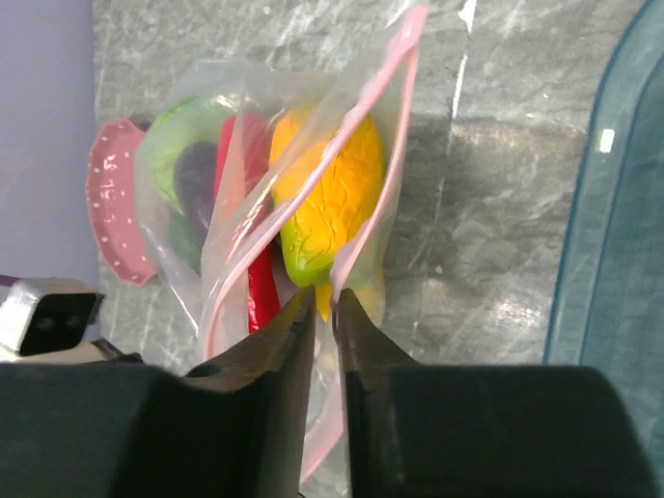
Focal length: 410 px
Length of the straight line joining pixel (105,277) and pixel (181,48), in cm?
35.3 centimetres

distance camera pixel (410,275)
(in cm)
29.0 centimetres

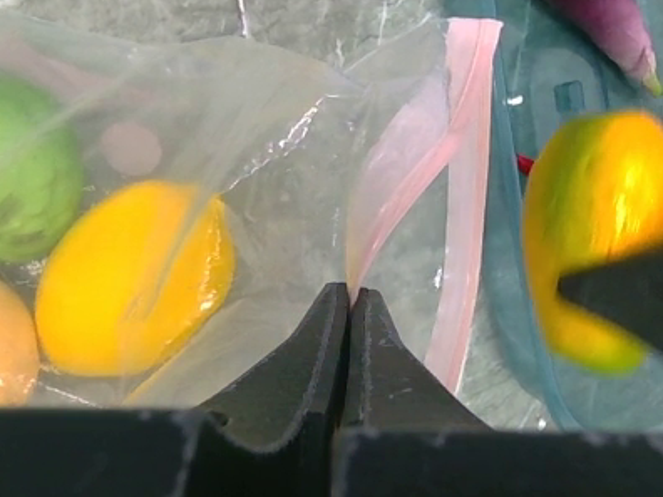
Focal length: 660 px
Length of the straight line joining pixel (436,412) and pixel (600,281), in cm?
17.3 centimetres

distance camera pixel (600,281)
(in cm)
23.0 centimetres

